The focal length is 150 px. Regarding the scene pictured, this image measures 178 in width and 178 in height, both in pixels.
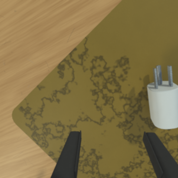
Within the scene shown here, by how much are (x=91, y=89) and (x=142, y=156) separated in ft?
0.344

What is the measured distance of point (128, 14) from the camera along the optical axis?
0.143 meters

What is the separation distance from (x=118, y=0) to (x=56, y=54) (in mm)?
83

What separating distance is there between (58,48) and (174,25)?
118 mm

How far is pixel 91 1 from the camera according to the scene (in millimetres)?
145

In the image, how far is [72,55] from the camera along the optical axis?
0.162 m

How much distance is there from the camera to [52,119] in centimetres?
18.9

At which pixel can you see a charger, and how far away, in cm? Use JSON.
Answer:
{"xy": [164, 100], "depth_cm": 12.6}

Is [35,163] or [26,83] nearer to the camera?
[26,83]

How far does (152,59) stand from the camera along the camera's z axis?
0.493 ft

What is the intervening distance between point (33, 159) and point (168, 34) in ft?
0.751

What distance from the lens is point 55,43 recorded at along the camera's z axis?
16.2 centimetres

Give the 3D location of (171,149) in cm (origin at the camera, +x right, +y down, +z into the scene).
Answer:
(9.9, 7.2, 17.4)

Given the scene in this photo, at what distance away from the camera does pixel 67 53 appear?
0.536 feet

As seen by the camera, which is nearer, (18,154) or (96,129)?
(96,129)

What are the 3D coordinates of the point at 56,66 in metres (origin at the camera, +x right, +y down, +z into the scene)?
(-0.036, -0.025, 0.168)

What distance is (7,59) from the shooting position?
0.176 m
